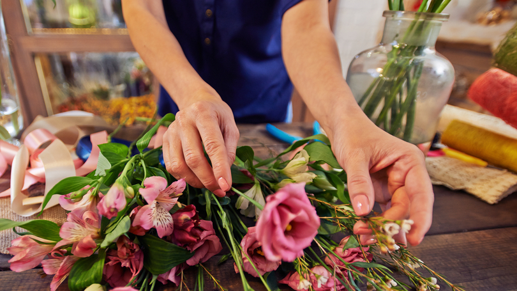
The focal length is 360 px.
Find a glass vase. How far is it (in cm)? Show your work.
Location: (404, 77)
Edges: (402, 139), (407, 12)
Apparent size = √((407 - 402)² + (139 - 12)²) = 127 px
True size ≈ 21.0 cm
Depth = focal length × true size / apparent size = 360 × 21.0 / 127 = 59.5 cm
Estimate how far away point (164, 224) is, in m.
0.400
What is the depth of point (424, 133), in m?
0.627
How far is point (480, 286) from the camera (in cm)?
47.7
